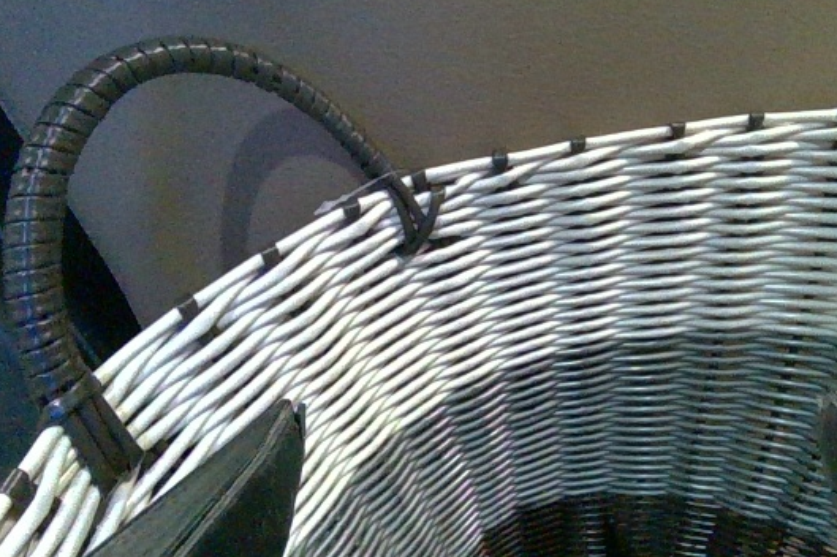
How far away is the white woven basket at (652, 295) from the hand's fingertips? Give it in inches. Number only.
8.9
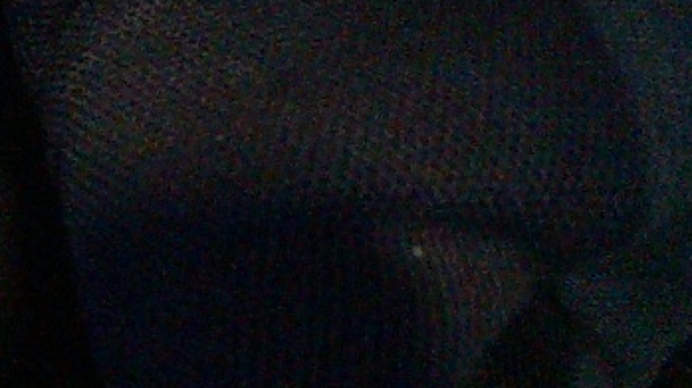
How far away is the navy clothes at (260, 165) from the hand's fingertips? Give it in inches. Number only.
1.9
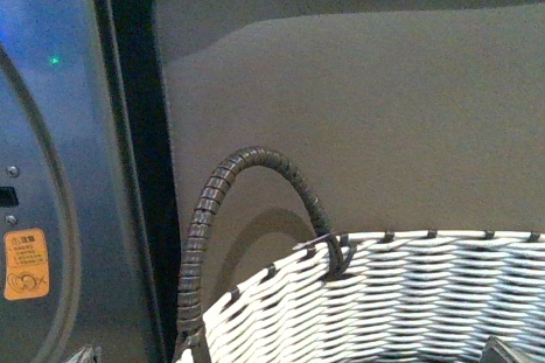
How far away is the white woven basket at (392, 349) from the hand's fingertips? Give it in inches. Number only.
12.9
